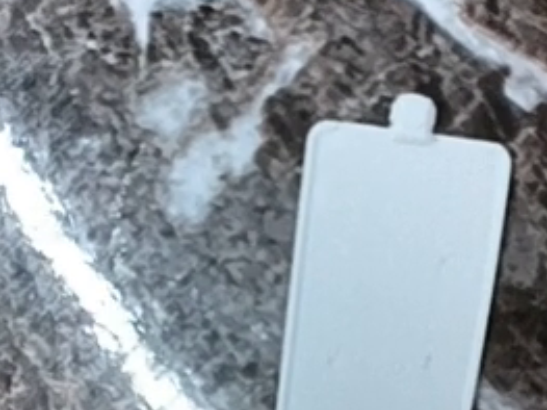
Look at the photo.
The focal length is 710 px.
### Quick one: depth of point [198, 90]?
~0.088 m

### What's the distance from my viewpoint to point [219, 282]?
~0.088 m

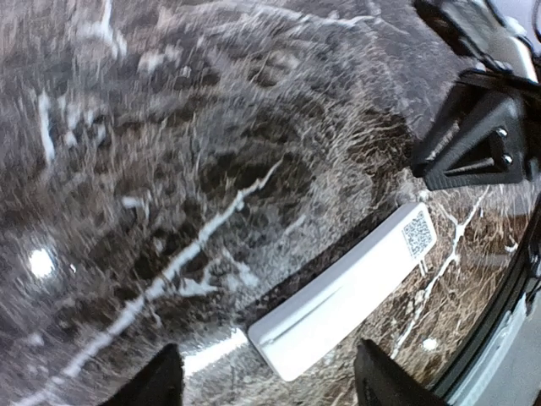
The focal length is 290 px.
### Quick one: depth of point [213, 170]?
~0.155 m

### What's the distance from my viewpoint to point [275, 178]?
~0.168 m

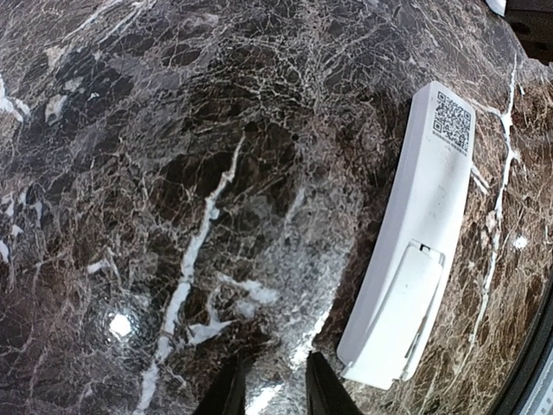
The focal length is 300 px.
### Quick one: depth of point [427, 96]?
~0.130 m

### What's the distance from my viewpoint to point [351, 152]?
~0.139 m

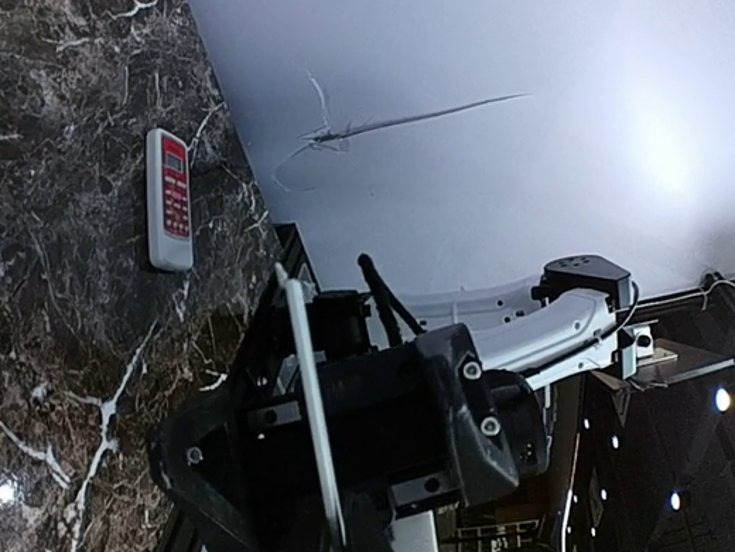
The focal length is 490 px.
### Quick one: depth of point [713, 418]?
~3.122 m

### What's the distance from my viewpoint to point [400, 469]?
~0.182 m

